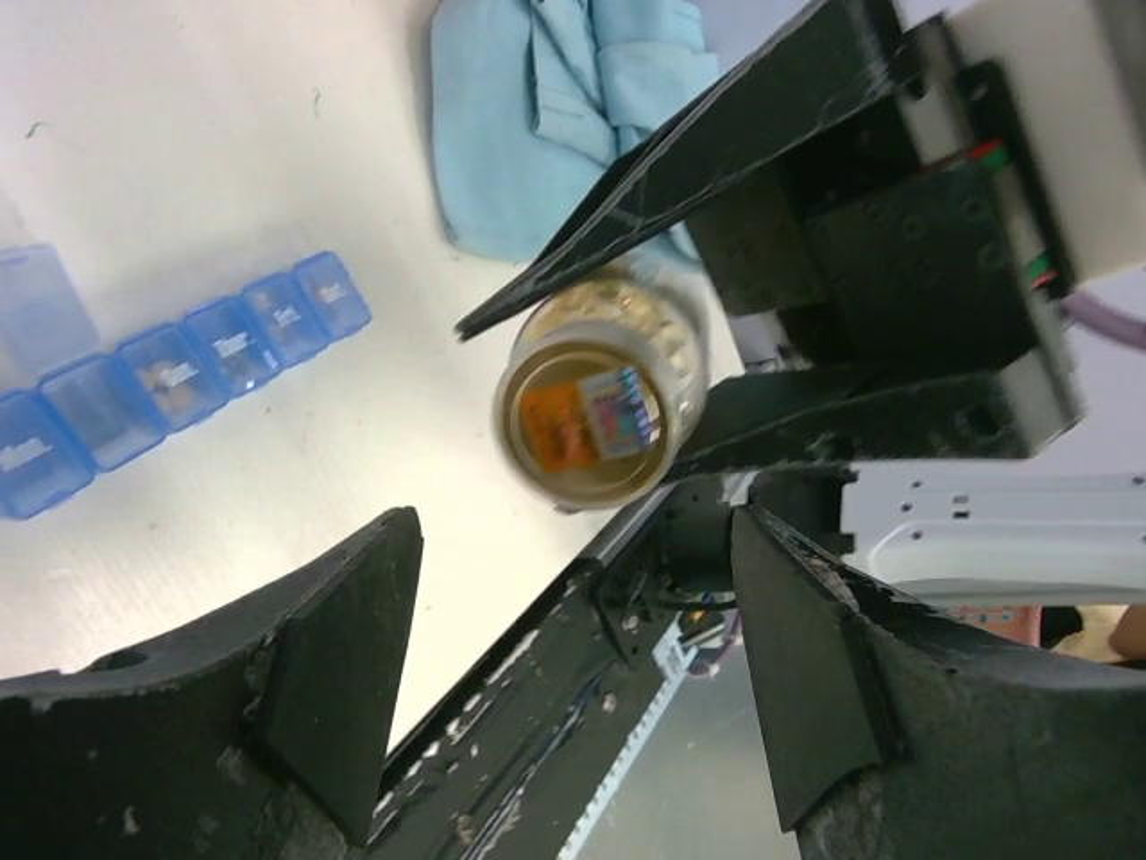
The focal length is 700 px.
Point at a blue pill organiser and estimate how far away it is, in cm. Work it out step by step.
Pixel: (276, 300)
Endpoints: (264, 278), (307, 357)
Size in the image = √((307 - 264)² + (357 - 278)²) = 90 px
True size ≈ 3.8 cm
Distance from the camera = focal length · true size / size in the image = 700 · 3.8 / 90 = 29.6 cm
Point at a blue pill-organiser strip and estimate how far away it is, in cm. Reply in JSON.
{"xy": [101, 411], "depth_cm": 24.9}
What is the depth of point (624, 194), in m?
0.161
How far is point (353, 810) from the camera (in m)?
0.103
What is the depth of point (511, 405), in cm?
14.7
